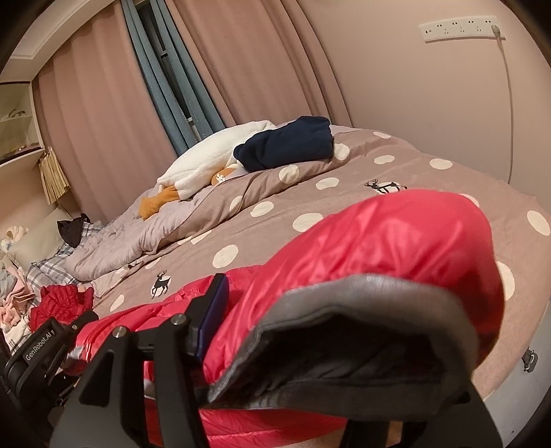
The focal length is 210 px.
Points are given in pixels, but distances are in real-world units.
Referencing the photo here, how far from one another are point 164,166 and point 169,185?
0.661 m

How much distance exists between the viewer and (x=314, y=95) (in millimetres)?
1240

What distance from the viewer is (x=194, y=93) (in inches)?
42.18

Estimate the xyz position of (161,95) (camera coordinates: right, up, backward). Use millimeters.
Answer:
(-735, 836, -1023)

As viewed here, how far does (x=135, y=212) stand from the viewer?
3.340 feet

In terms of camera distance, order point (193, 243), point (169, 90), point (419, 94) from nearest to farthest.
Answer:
point (193, 243) → point (419, 94) → point (169, 90)

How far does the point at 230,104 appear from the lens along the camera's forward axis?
3.801 feet

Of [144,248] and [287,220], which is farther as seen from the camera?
[144,248]

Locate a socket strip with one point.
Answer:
(458, 29)

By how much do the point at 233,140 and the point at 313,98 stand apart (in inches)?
33.40

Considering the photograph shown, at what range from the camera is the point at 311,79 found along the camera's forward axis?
117.5 centimetres

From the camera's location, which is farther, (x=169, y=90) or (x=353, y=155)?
(x=169, y=90)

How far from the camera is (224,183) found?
61.2 cm

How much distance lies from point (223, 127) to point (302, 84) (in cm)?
61.2

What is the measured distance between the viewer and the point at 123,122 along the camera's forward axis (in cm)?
104.7

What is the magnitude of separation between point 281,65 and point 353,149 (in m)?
0.956

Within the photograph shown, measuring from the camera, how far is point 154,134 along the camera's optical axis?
1.146m

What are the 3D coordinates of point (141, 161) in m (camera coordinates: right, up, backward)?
(-0.931, 0.446, -1.209)
